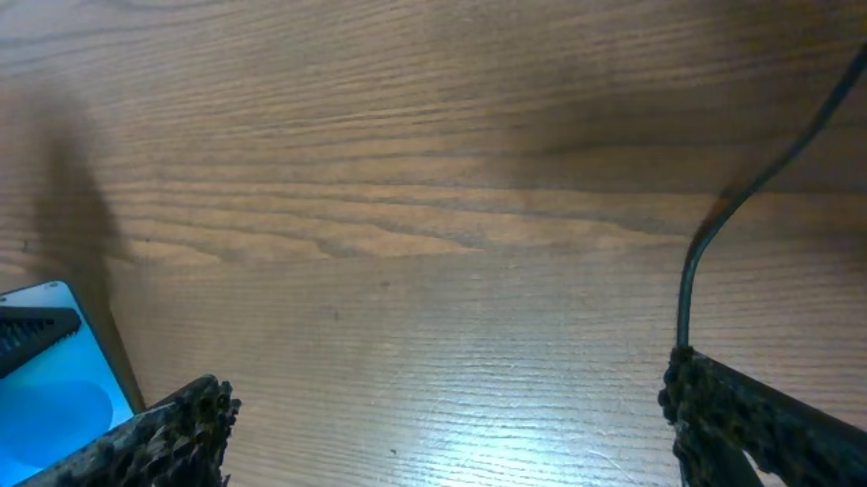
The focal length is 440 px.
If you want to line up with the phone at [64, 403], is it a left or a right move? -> left
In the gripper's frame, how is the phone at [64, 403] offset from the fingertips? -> 0.243 m to the left, then 0.147 m down, then 0.144 m forward
